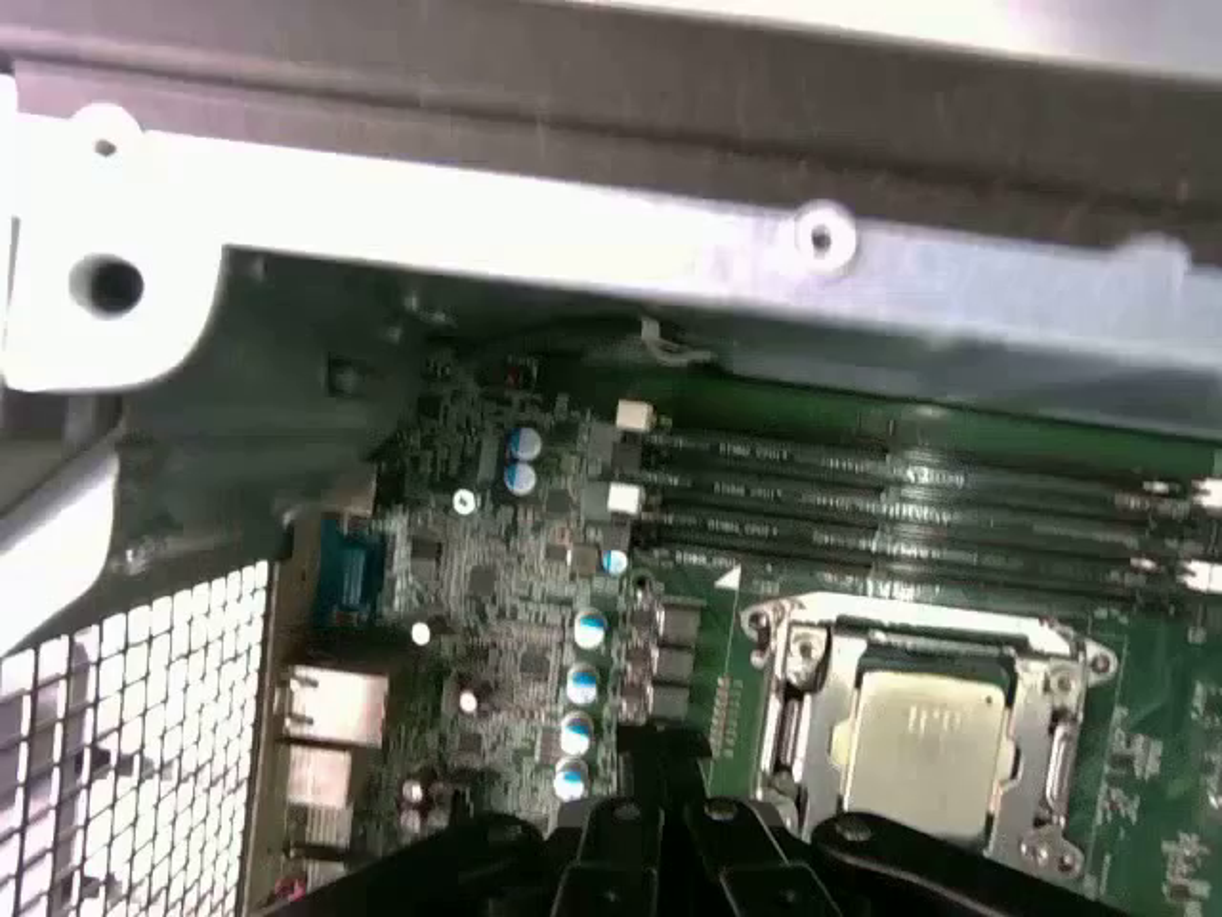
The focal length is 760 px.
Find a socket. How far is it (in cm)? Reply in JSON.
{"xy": [930, 738], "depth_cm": 20.1}
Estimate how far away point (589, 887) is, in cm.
8.8
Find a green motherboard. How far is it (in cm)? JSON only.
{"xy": [499, 572], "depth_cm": 20.6}
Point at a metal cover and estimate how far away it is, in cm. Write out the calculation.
Location: (810, 719)
Endpoints: (766, 703), (1073, 752)
Size in the image = sqrt((1073 - 766)^2 + (752 - 703)^2) = 311 px
Real size: about 8.5 cm
Distance from the camera = focal length * real size / size in the image = 760 * 8.5 / 311 = 20.8 cm
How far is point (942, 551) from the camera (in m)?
0.202
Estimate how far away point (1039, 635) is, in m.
0.203
